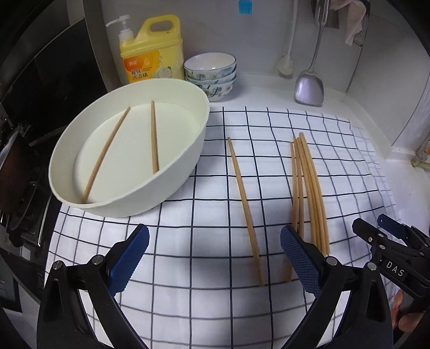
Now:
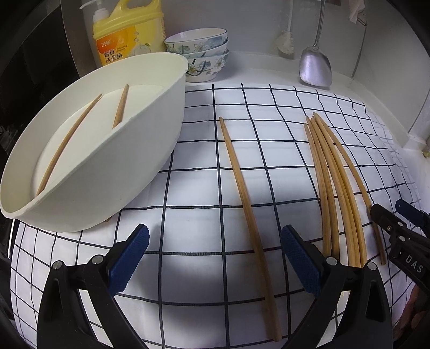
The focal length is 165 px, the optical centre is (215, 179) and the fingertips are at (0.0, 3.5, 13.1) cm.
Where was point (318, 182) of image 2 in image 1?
[293, 186]
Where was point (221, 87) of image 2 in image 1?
[229, 109]
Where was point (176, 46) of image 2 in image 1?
[195, 73]
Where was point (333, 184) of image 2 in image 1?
[305, 188]
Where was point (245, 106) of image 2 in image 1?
[247, 128]
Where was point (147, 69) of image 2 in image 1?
[171, 92]
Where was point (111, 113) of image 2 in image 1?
[145, 128]
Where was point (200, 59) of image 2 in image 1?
[214, 85]
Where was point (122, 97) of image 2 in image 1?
[152, 115]
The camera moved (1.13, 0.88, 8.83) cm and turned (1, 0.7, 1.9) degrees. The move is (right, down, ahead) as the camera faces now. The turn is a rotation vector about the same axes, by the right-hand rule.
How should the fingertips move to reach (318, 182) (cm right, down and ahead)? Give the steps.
In image 1: (293, 186)
Lens distortion: too large to triangulate
Depth: about 14.6 cm
Right of the camera: about 10.6 cm
Down from the camera: about 0.3 cm
From the fingertips = (right, down, depth) - fingertips = (10.6, 0.3, 14.6) - (0.0, 3.5, 13.1) = (10.6, -3.2, 1.5) cm
Between the fingers? no
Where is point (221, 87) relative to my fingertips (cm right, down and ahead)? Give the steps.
In image 1: (229, 109)
Lens distortion: too large to triangulate
Depth: about 23.5 cm
Right of the camera: about 0.9 cm
Down from the camera: about -14.9 cm
From the fingertips = (right, down, depth) - fingertips = (0.9, -14.9, 23.5) - (0.0, 3.5, 13.1) = (0.9, -18.4, 10.4) cm
Between the fingers? no
